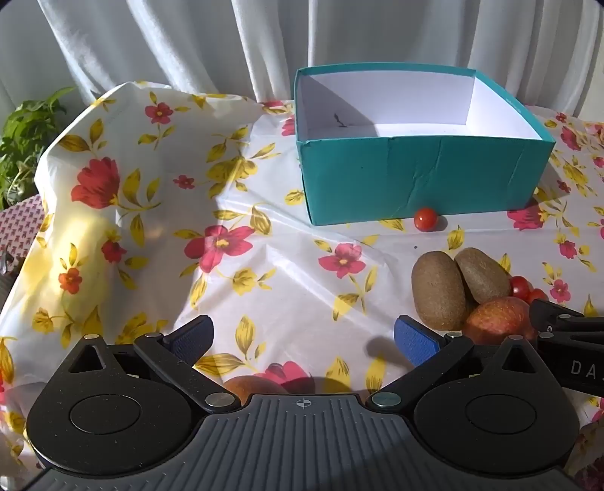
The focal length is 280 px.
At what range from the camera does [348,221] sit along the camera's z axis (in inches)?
11.97

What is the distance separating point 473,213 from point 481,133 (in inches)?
7.12

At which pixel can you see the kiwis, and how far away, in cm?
(438, 289), 21.0 cm

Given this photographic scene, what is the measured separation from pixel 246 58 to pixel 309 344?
1.482 ft

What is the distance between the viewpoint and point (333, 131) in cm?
41.5

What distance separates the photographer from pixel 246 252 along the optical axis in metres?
0.30

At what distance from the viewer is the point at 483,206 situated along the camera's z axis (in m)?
0.28

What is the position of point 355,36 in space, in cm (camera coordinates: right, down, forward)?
(9.4, -37.6, 38.7)

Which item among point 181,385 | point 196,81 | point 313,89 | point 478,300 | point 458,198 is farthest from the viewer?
point 196,81

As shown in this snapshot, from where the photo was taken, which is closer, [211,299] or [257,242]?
[211,299]

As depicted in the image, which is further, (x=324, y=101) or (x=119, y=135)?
(x=324, y=101)

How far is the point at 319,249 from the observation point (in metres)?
0.29

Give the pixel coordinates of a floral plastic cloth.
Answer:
(227, 242)

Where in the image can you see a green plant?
[23, 132]

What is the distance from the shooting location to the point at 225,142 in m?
0.41

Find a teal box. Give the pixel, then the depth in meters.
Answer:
(419, 178), 0.252 meters

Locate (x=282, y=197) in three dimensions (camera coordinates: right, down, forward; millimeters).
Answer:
(-24, -65, 344)

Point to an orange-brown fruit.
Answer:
[249,389]

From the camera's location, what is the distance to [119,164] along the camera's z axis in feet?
0.98

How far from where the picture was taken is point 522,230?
0.26m

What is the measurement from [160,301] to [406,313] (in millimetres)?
252

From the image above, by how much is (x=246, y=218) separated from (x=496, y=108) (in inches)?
15.09
